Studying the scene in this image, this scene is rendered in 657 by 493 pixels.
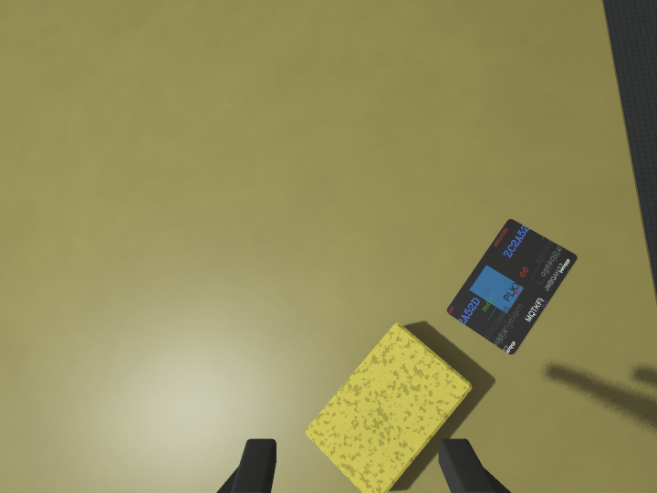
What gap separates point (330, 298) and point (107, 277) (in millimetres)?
206

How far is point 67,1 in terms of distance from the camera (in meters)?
0.501

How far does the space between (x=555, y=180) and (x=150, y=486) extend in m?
0.386

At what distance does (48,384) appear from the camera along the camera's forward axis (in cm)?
38.2

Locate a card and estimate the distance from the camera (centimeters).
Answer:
(511, 286), 32.1 centimeters

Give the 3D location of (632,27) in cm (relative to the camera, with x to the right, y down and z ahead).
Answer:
(83.0, -59.6, 121.3)

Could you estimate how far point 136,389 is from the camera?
36.4 cm

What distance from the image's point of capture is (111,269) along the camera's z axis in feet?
1.305

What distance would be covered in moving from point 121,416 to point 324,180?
25.4 centimetres

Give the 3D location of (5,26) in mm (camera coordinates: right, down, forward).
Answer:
(-371, -254, 512)

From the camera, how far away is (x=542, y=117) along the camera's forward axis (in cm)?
34.9

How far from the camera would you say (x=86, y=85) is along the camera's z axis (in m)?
0.462

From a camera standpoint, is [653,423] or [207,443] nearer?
[653,423]

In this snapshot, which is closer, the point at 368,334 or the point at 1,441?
the point at 368,334

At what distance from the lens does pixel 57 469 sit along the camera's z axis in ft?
1.183

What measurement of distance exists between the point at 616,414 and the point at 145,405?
0.342m

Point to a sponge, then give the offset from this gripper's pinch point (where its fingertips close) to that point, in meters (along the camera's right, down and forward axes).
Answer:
[388,411], offset (0.030, 0.045, 0.155)

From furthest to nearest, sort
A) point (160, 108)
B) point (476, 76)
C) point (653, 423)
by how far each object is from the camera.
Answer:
point (160, 108) > point (476, 76) > point (653, 423)

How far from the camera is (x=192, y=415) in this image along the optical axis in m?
0.348
